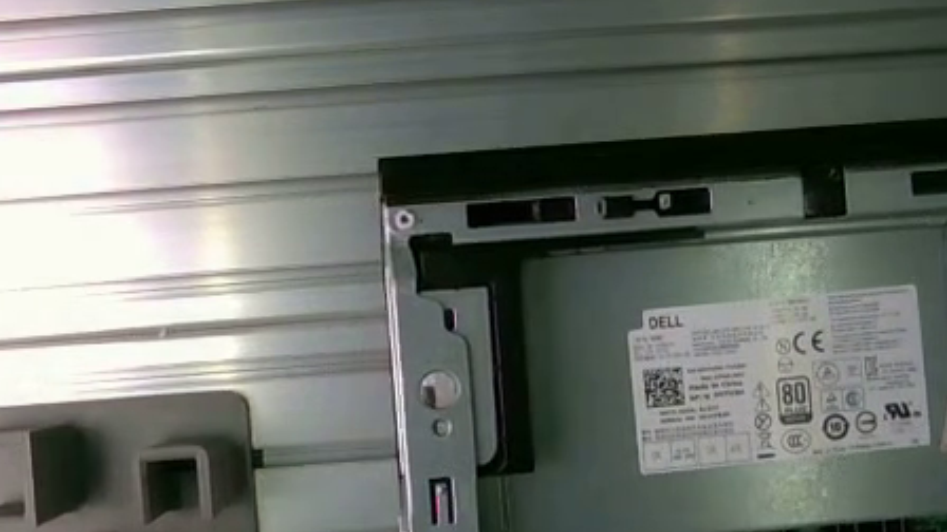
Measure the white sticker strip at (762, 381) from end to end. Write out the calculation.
True size ≈ 7.7 cm
Endpoints: (634, 394), (922, 366)
Size in the image = √((922 - 634)² + (394 - 366)²) = 289 px
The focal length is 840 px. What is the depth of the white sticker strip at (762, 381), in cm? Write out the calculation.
Distance = focal length × true size / size in the image = 840 × 7.7 / 289 = 22.4 cm
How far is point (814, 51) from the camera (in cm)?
37.1
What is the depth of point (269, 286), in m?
0.372
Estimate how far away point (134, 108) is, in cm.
37.1
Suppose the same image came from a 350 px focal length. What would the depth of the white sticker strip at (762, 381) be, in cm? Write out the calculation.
Distance = focal length × true size / size in the image = 350 × 7.7 / 289 = 9.3 cm
